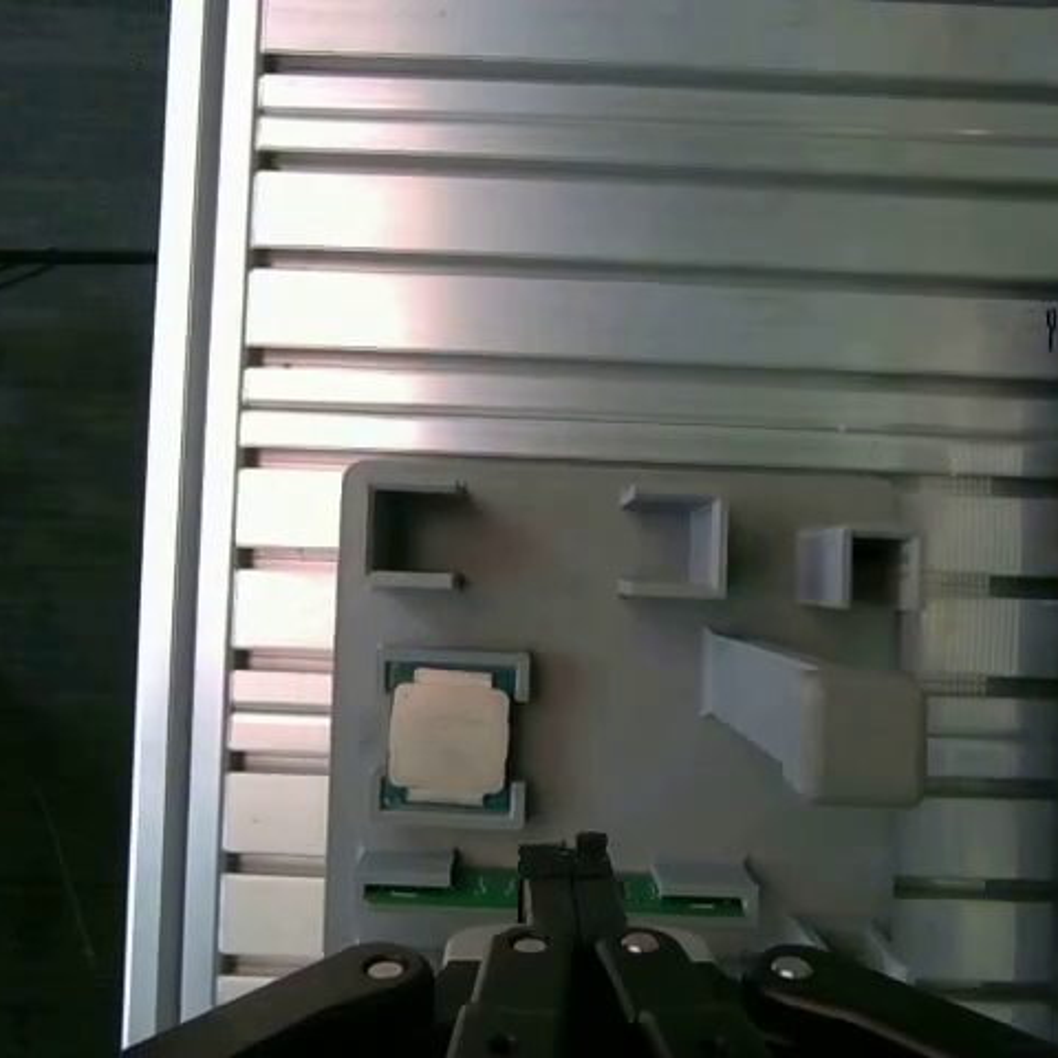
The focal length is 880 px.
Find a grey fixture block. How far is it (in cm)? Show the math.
Position in the image: (843, 728)
Edges: (796, 789), (824, 662)
Size in pixels = √((824 − 796)² + (789 − 662)²) = 130 px
True size ≈ 3.0 cm
Depth = focal length × true size ÷ size in pixels = 880 × 3.0 ÷ 130 = 20.3 cm
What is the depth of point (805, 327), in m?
0.347
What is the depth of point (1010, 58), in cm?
34.9
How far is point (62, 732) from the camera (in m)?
1.178
